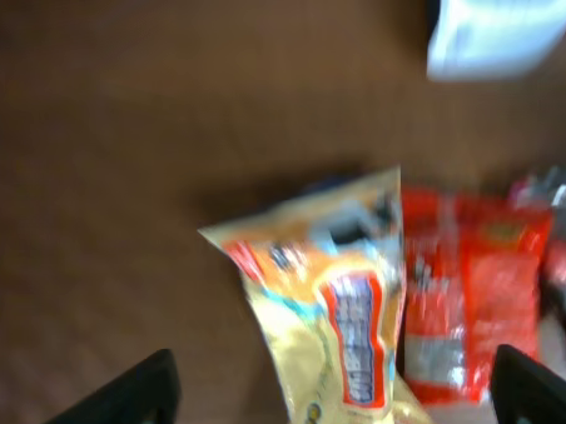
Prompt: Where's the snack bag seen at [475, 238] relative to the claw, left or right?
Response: It's right for the snack bag seen at [475, 238].

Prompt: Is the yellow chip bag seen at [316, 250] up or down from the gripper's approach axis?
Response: Go down.

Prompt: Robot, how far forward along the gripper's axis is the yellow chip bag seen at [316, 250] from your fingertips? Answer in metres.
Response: It's 0.148 m.

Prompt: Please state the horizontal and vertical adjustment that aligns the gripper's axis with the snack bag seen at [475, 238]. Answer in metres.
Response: Move the gripper 0.093 m to the right and 0.056 m down.

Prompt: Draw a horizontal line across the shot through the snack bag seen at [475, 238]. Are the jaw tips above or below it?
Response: In the shot, the jaw tips are below the snack bag seen at [475, 238].

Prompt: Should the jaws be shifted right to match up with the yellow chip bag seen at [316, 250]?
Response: No.

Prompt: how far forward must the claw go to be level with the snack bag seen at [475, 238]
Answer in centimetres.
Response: Close to 17.2 cm.

